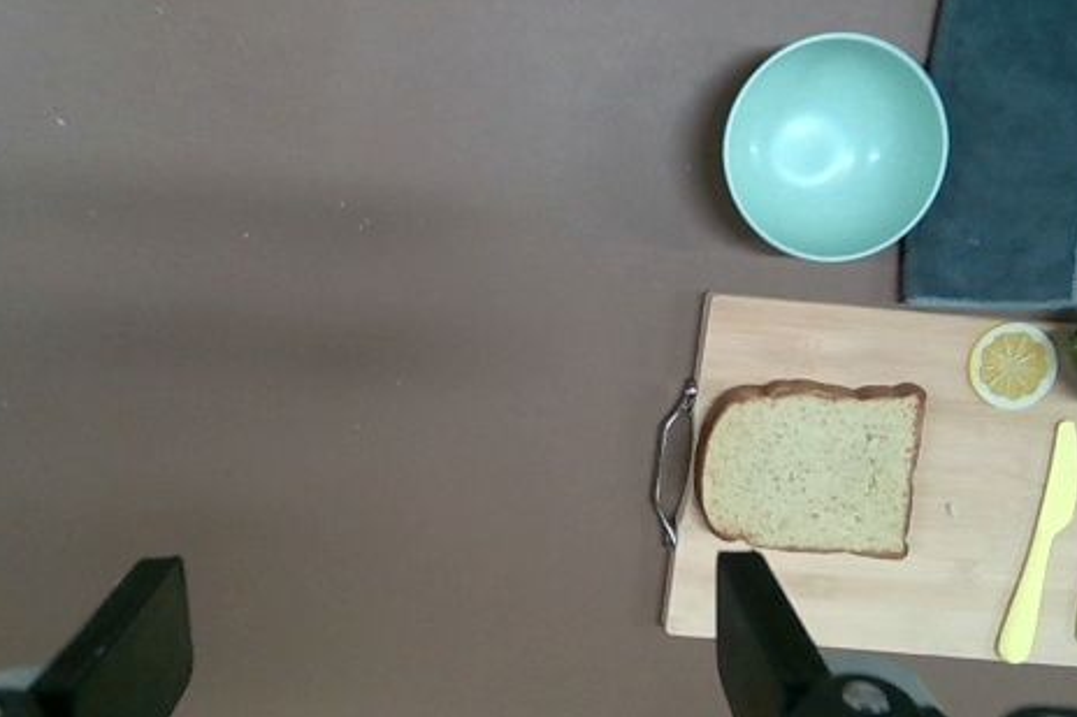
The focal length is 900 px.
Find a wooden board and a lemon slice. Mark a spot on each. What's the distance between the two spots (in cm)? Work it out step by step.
Wooden board: pixel (934, 602), depth ≈ 60.9 cm
Lemon slice: pixel (1010, 363), depth ≈ 58.4 cm
Offset across the image ≈ 17.1 cm
Depth offset = 60.9 − 58.4 = 2.5 cm
Straight-line distance = √(offset across the image² + depth offset²) = √(17.1² + 2.5²) = 17.3 cm
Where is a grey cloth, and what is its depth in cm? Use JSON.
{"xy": [1036, 5], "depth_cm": 56.4}
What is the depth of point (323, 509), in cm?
59.9
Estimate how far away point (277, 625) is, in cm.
60.9
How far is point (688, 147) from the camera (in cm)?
57.4
